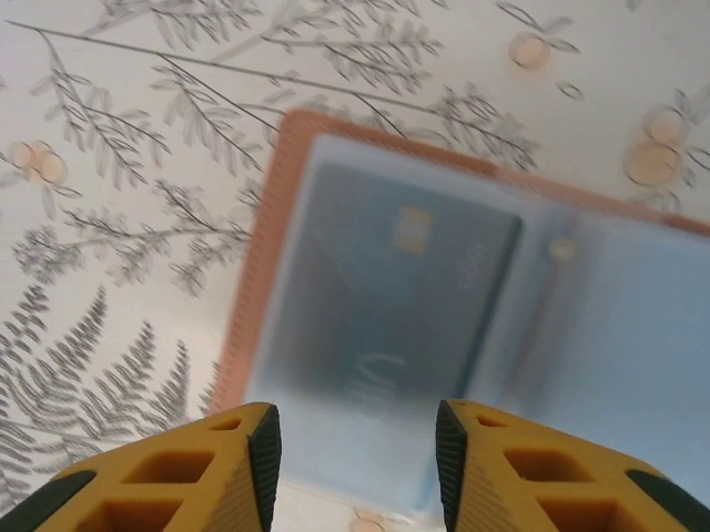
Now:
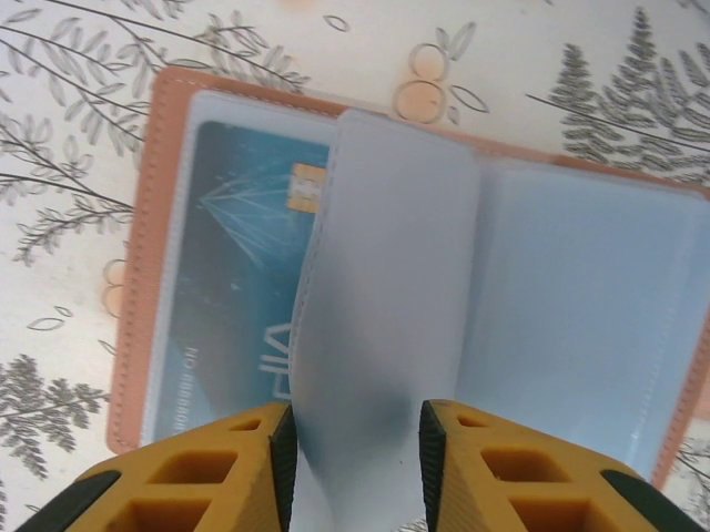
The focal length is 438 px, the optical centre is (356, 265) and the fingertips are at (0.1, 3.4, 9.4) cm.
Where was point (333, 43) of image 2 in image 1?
[564, 110]
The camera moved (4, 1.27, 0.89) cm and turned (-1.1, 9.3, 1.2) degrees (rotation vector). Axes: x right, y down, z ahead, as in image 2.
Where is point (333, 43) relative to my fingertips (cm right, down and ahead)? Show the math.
Same point in image 1: (564, 110)
Lens distortion: small
Corrected for the turn = (564, 110) rotated by (1.1, -9.3, -1.2) degrees = (480, 107)
Parallax in x = 480 - 333 = 147 px
Pixels from centre = 480 - 356 = 124 px
Depth = (focal length * move right - pixels from centre * move ahead) / parallax = (438 * 4 - 124 * 0.89) / 147 = (1752 - 110.36) / 147 = 1641.64 / 147 = 11.2 cm
Right of the camera = (x - centre x) * depth / focal length = (333 - 356) * 11.2 / 438 = -0.6 cm
Down from the camera = (y - centre y) * depth / focal length = (43 - 265) * 11.2 / 438 = -5.7 cm
Offset = (right, down, depth) - fingertips = (-0.6, -5.7, 11.2) - (0.1, 3.4, 9.4) = (-0.7, -9.1, 1.8) cm
Is that point where the fingertips would close? no
